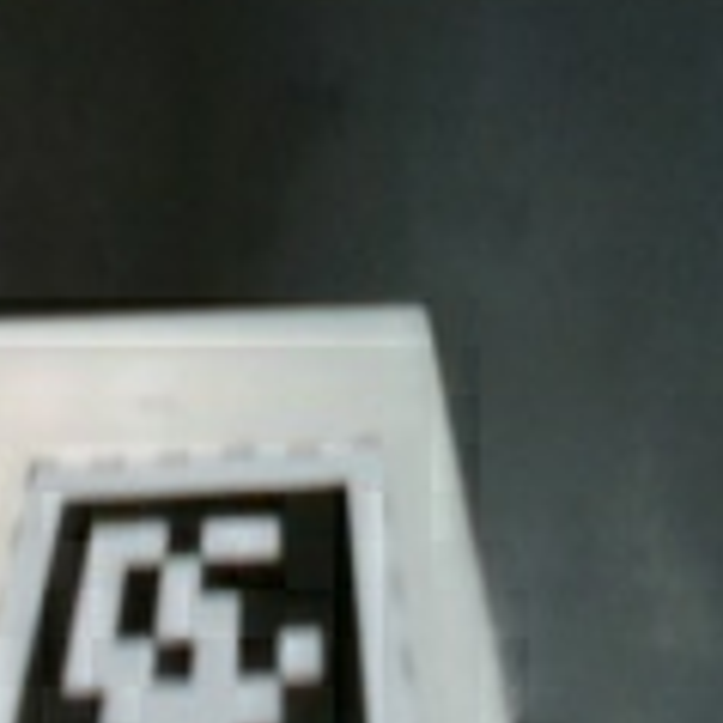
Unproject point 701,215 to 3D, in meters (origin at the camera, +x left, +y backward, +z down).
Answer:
(-0.046, -0.133, -0.011)

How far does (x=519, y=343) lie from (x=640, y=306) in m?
0.02

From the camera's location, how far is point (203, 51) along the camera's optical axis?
0.12m

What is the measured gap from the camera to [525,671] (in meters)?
0.15

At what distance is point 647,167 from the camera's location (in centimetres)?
13.1

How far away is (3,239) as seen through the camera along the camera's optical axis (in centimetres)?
12.8

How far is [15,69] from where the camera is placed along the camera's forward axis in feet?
0.41

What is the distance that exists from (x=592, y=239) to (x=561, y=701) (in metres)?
0.04

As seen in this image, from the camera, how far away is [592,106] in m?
0.13

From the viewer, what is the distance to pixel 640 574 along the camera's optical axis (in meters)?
0.14

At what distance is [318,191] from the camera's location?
0.13 m

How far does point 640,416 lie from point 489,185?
0.096ft

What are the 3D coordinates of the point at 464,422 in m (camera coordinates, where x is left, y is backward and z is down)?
(-0.015, -0.137, 0.005)

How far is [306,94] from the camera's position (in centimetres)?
12.6

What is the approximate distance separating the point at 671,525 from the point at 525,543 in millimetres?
21

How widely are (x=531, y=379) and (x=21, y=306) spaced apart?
0.234ft

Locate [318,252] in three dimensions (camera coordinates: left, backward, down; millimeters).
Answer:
(6, -131, -8)
